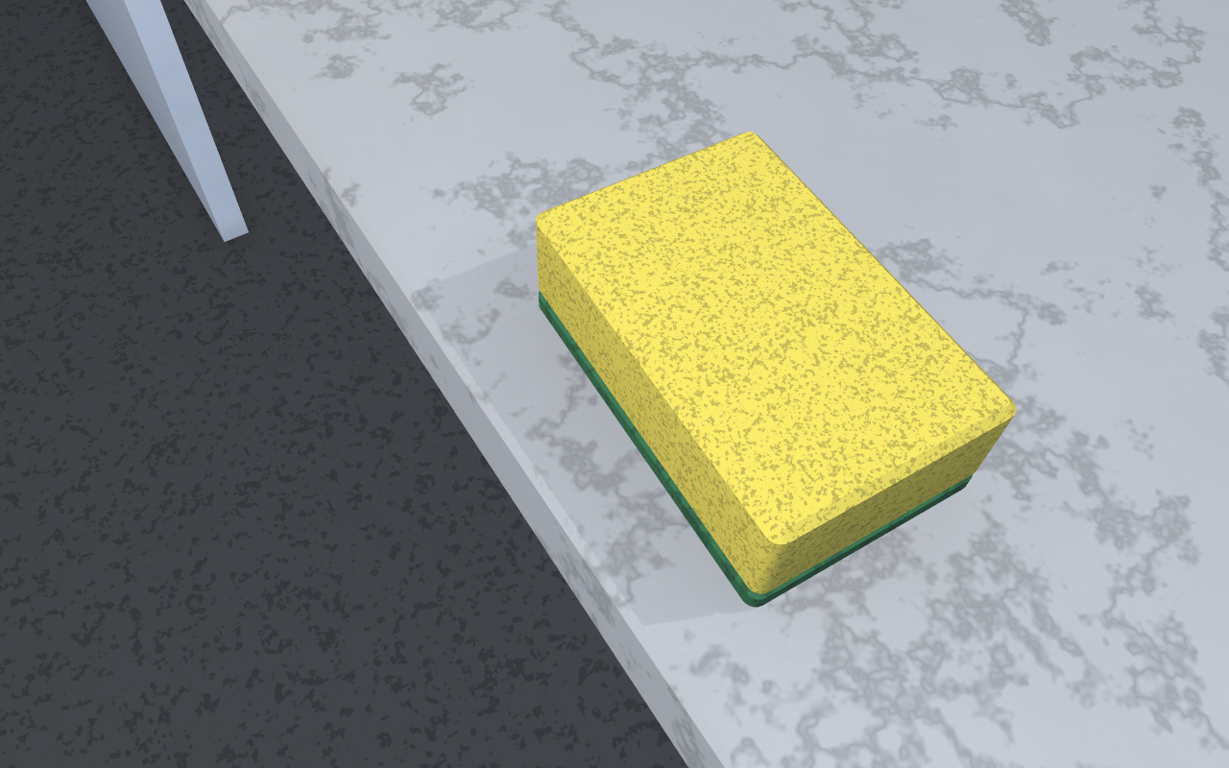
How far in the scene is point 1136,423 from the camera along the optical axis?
0.236 m

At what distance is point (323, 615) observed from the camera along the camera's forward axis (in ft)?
3.389

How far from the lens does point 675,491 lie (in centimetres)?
21.5

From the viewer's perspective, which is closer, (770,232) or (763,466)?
(763,466)

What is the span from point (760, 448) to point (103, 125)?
4.950 ft

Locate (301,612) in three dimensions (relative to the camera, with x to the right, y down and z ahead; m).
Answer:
(-0.325, 0.238, 1.034)

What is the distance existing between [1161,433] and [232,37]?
28.2cm

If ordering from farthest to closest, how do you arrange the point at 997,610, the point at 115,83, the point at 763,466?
the point at 115,83
the point at 997,610
the point at 763,466

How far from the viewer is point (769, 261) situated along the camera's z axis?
21.6cm

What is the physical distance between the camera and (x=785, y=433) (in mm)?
191

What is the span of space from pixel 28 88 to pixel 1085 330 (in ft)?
5.323

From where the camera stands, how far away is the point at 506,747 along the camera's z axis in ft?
3.168

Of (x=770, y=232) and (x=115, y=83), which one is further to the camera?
(x=115, y=83)

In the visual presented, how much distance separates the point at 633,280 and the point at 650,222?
0.018m

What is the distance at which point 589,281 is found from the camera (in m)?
0.212

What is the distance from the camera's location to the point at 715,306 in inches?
8.21

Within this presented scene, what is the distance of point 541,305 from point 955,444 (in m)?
0.104

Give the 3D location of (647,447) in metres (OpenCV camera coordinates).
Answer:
(0.007, 0.014, 0.220)

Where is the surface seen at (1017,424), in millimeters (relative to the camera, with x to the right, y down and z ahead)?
(95, 10, 234)

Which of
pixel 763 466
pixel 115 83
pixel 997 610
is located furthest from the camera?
pixel 115 83

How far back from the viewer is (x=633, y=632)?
204mm
